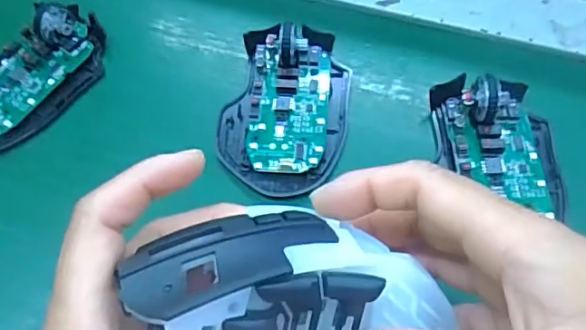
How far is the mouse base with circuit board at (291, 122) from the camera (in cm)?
32.0
